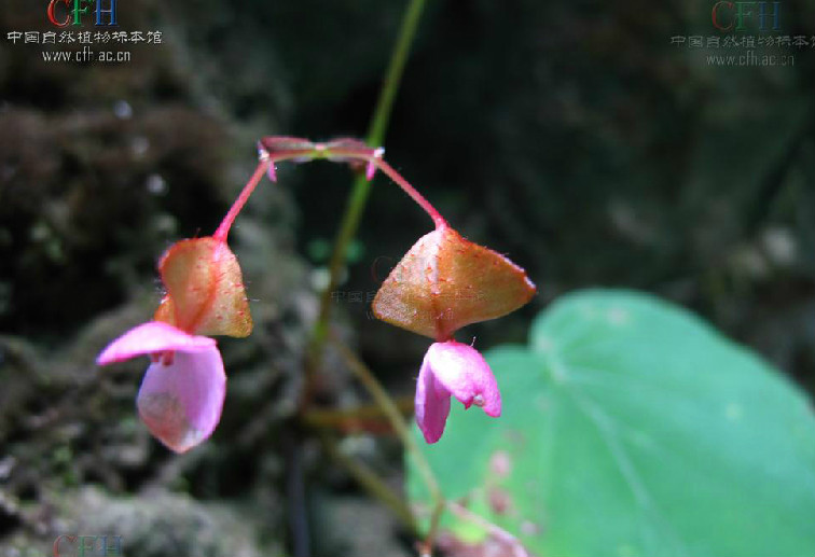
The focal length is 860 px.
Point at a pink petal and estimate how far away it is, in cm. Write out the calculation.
Position in the image: (152, 343)
Endpoints: (97, 357), (212, 339)
Apparent span = sqrt((212 - 97)^2 + (357 - 339)^2) = 116 px
Actual span: about 1.2 cm
Distance = focal length * actual span / apparent span = 860 * 1.2 / 116 = 8.9 cm
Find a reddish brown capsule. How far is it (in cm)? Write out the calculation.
Position in the image: (451, 287)
Endpoints: (375, 297), (526, 276)
Apparent span = sqrt((526 - 375)^2 + (297 - 276)^2) = 152 px
Actual span: about 1.7 cm
Distance = focal length * actual span / apparent span = 860 * 1.7 / 152 = 9.6 cm
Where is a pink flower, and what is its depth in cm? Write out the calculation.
Position in the image: (175, 381)
Endpoints: (142, 323), (205, 439)
Apparent span = sqrt((205 - 142)^2 + (439 - 323)^2) = 132 px
Actual span: about 1.5 cm
Distance = focal length * actual span / apparent span = 860 * 1.5 / 132 = 9.8 cm
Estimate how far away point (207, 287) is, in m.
0.095
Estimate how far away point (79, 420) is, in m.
0.133
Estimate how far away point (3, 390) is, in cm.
12.6
